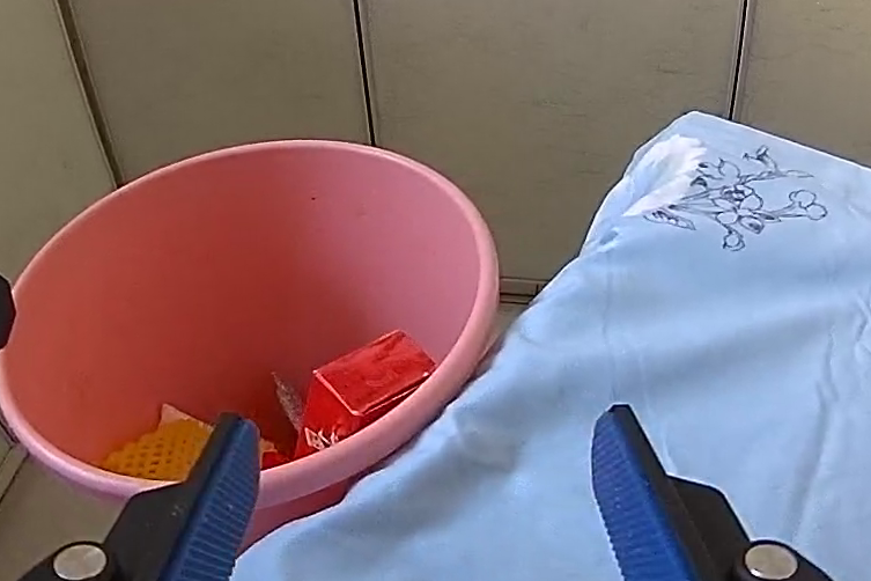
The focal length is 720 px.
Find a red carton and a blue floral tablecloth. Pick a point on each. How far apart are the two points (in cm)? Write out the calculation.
Red carton: pixel (370, 372), depth ≈ 24.1 cm
Blue floral tablecloth: pixel (825, 402), depth ≈ 22.9 cm
Gap in the image plane ≈ 16.7 cm
Depth gap = 24.1 - 22.9 = 1.2 cm
Total distance = √(gap in the image plane² + depth gap²) = √(16.7² + 1.2²) = 16.7 cm
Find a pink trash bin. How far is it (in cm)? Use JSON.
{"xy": [250, 161], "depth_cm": 37.8}
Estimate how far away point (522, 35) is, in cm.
69.3
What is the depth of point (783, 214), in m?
0.292
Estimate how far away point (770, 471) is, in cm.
21.0
